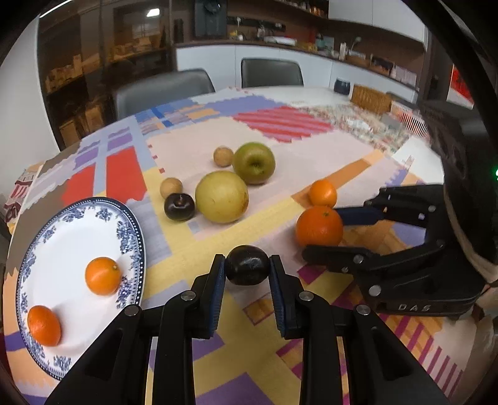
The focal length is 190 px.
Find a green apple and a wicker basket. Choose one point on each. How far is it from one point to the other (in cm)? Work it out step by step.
Green apple: at (253, 163), depth ~ 20.1 cm
Wicker basket: at (372, 100), depth ~ 56.5 cm
Offset in the image plane ~ 65.8 cm
Depth offset = 56.5 - 20.1 = 36.4 cm
Straight-line distance = sqrt(offset in the image plane**2 + depth offset**2) = sqrt(65.8**2 + 36.4**2) = 75.2 cm
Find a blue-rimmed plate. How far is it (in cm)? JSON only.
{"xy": [96, 226], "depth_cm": 16.8}
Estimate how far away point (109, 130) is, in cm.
39.7
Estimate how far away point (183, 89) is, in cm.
55.3
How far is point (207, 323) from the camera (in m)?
0.07
